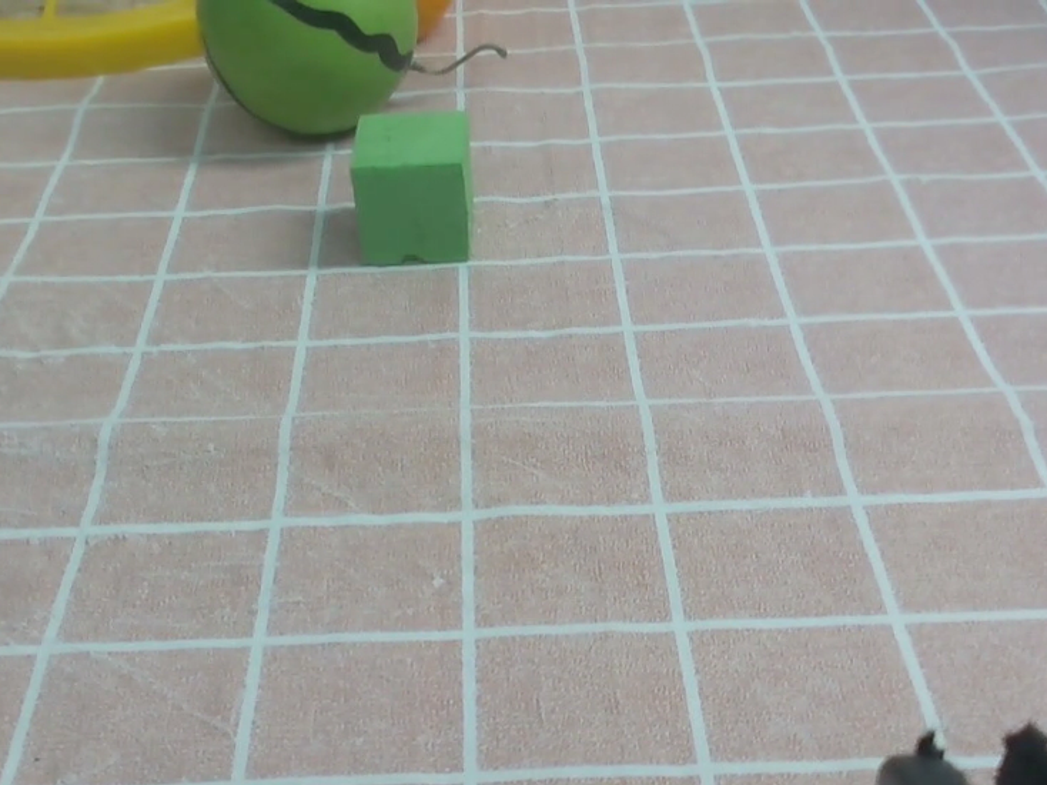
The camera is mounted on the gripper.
Question: Looking at the green cube, how wide is it? Roughly is fine. Tell me briefly.
Answer: The green cube measures 4 centimeters across.

